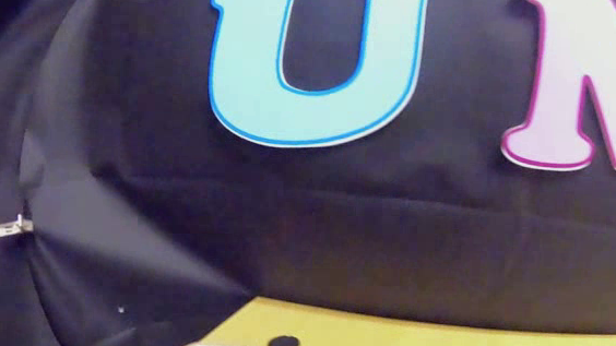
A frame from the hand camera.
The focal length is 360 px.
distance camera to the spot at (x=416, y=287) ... 49.7 cm.
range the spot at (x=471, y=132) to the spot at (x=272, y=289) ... 48.4 cm.
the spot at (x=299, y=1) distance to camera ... 43.6 cm.
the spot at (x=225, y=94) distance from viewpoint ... 49.8 cm.
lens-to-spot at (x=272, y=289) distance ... 65.3 cm.
